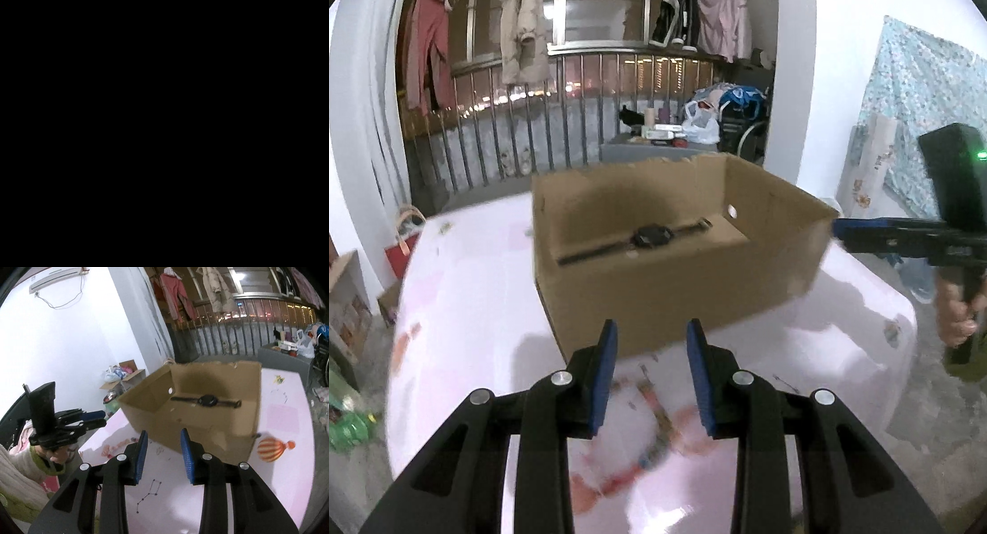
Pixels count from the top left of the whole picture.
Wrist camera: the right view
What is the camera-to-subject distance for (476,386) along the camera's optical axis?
0.20 meters

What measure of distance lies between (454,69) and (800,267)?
2527 mm

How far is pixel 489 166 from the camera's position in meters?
1.88

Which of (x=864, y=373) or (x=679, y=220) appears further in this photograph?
(x=679, y=220)

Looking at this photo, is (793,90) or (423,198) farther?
(423,198)

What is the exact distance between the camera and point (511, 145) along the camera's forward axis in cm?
187.0

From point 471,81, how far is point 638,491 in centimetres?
243.8

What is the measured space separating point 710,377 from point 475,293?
0.33 metres

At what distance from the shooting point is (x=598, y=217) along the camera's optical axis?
1.266 ft

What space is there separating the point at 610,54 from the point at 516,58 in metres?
0.90

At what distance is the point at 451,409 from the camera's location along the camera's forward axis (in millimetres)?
174

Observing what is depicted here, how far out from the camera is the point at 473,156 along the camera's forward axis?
177.1 centimetres

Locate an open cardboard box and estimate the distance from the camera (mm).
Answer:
(682, 284), 209 mm

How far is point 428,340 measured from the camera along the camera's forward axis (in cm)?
22.9

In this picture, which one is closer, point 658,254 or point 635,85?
point 658,254

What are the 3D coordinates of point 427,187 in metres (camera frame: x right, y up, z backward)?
(-1.885, 0.642, -1.577)

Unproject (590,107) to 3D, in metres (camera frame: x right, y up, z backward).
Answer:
(-0.564, 1.322, -1.969)

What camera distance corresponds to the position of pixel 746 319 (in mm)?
287

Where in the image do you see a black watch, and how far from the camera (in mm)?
(652,238), 388 mm
